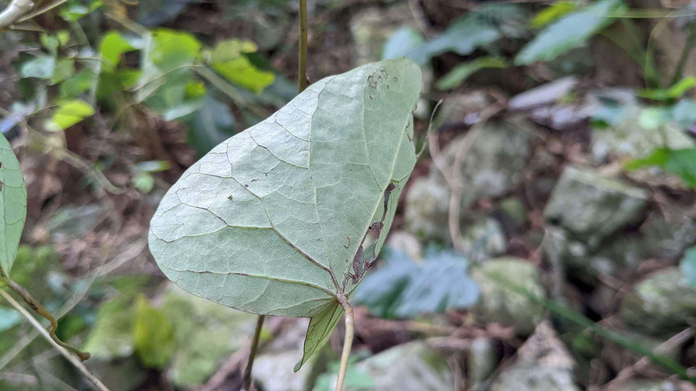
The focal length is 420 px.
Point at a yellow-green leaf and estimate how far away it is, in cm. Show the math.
Pixel: (245, 74)
Edge pixels: (213, 64), (272, 82)
Span in the image = √((272 − 213)² + (82 − 64)²) = 62 px
True span ≈ 4.2 cm
Distance from the camera = focal length × true span ÷ span in the image = 420 × 4.2 ÷ 62 = 28.5 cm
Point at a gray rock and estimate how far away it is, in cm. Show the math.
Pixel: (407, 369)
Edge pixels: (332, 388), (450, 369)
Span in the image = √((450 − 332)² + (388 − 369)²) = 120 px
True span ≈ 13.9 cm
Distance from the camera = focal length × true span ÷ span in the image = 420 × 13.9 ÷ 120 = 48.6 cm
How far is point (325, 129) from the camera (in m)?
0.153
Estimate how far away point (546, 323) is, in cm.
53.3
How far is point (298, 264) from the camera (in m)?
0.151
